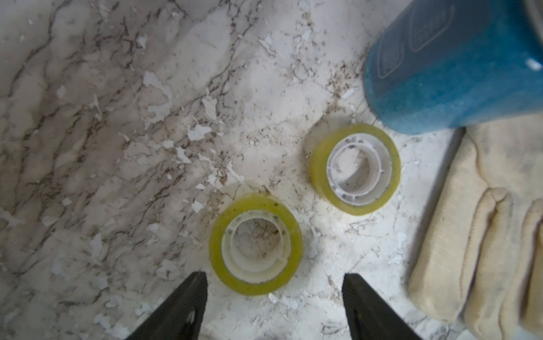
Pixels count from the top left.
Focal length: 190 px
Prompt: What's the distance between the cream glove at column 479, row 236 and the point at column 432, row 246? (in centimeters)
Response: 3.2

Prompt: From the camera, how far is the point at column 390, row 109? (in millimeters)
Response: 105

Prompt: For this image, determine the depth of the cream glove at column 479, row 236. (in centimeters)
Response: 11.7

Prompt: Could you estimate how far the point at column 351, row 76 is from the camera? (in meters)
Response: 0.119

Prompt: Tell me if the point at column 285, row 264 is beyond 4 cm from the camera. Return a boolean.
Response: True

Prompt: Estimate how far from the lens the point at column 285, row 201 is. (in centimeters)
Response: 11.7

